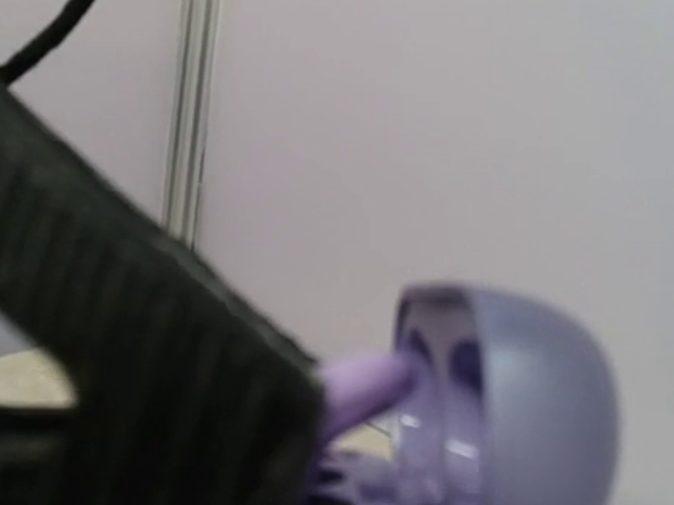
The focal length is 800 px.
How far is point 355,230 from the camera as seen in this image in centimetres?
79.6

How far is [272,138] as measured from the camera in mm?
859

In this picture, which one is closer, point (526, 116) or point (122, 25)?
point (526, 116)

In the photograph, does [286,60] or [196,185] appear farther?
[196,185]

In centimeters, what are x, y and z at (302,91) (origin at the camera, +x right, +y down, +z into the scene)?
(-3.6, -16.9, 82.5)

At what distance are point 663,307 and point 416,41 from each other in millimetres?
323

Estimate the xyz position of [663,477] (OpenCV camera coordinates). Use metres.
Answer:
(0.263, 0.181, 0.611)

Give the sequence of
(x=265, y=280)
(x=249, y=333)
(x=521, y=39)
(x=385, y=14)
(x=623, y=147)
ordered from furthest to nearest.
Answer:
(x=265, y=280), (x=385, y=14), (x=521, y=39), (x=623, y=147), (x=249, y=333)

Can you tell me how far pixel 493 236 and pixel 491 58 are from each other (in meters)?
0.155

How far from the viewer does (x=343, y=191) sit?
2.629ft

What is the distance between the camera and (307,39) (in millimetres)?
812

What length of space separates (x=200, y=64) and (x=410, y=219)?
33.3 cm

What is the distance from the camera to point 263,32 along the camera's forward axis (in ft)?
2.798

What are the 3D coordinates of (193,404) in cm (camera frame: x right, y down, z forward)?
(-0.8, 0.9, 4.5)

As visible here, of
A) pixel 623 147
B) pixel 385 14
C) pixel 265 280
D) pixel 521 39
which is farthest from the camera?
pixel 265 280

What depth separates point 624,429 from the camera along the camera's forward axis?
631 millimetres

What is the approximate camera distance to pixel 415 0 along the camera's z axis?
72.0 cm

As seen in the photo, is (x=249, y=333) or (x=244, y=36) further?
(x=244, y=36)

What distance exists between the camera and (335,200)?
0.810m

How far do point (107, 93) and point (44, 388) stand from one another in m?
0.331

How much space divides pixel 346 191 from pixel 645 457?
1.234 ft

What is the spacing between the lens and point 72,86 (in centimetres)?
81.0
